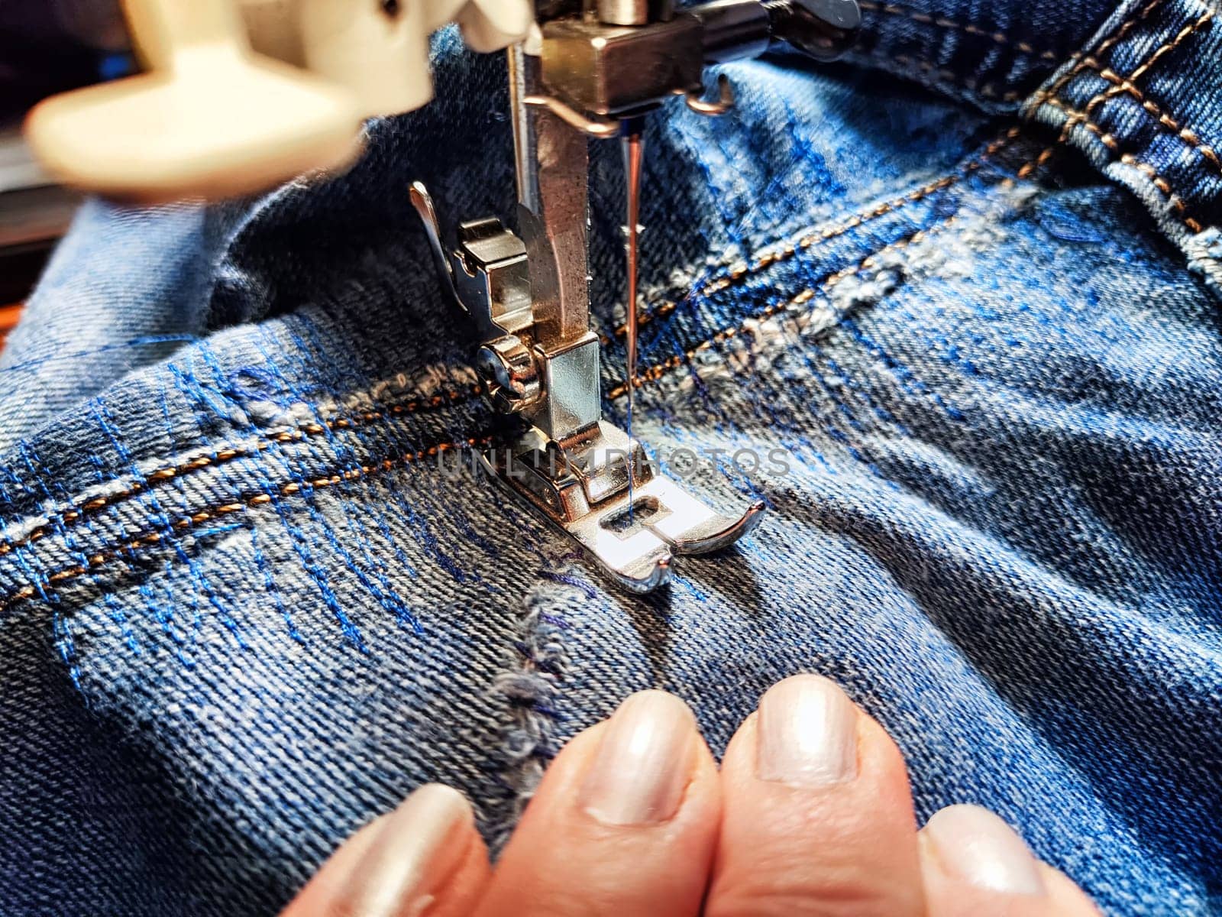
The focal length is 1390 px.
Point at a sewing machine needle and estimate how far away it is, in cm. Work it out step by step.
Pixel: (629, 250)
Edge pixels: (629, 517), (637, 118)
Size in the image = √((637 − 629)² + (517 − 118)²) = 399 px
Physical size ≈ 3.2 cm
Depth = focal length × physical size / size in the image = 1390 × 3.2 / 399 = 11.1 cm
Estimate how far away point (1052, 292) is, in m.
0.14
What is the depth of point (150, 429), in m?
0.12
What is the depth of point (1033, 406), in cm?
13.4
